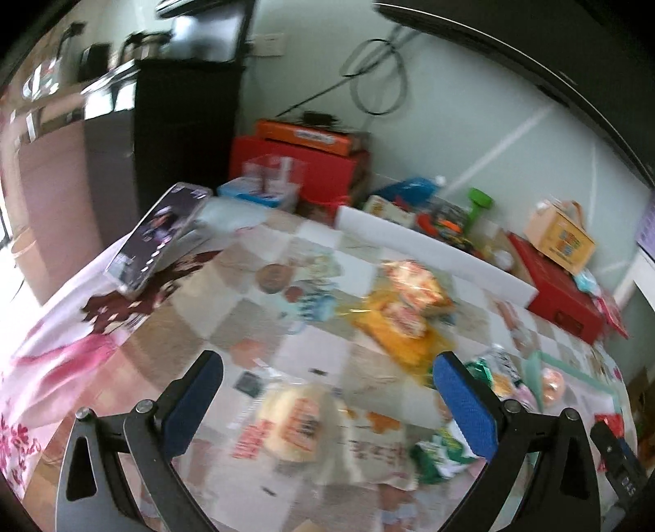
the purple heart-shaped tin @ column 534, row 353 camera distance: no purple heart-shaped tin in view
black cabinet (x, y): column 184, row 122
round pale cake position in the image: column 297, row 424
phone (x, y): column 158, row 233
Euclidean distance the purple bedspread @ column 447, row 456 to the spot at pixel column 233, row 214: not in the image
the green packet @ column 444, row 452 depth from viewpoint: 14.2cm
